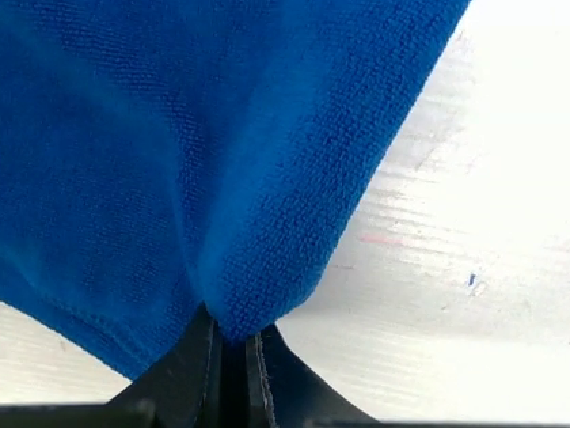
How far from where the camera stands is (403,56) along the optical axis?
0.393 ft

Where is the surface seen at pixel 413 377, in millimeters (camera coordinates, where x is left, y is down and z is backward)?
(-47, 60, -198)

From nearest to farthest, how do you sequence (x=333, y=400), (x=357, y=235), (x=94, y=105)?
(x=333, y=400)
(x=94, y=105)
(x=357, y=235)

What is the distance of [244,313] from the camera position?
117mm

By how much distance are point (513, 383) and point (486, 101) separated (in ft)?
0.337

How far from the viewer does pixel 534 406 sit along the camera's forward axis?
0.199 m

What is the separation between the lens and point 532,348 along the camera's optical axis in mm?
192

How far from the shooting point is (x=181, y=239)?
0.156 meters

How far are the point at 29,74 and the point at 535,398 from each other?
20.6cm

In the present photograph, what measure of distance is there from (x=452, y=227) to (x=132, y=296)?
0.106 m

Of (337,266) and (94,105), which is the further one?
(337,266)

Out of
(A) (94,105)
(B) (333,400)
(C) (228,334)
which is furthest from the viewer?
(A) (94,105)

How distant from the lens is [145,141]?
157mm

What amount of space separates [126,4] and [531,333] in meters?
0.168

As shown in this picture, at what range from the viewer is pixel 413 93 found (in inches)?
4.80

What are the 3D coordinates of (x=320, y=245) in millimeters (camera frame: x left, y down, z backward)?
(-8, 7, -120)

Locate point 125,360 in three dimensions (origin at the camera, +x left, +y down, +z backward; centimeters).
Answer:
(5.4, 5.0, -17.6)

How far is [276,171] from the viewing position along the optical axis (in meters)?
0.119

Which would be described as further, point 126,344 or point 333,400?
point 126,344

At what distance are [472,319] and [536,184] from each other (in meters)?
0.050

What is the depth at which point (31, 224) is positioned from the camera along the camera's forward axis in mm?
168

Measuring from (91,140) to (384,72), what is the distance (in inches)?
3.61

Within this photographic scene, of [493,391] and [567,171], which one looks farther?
[493,391]
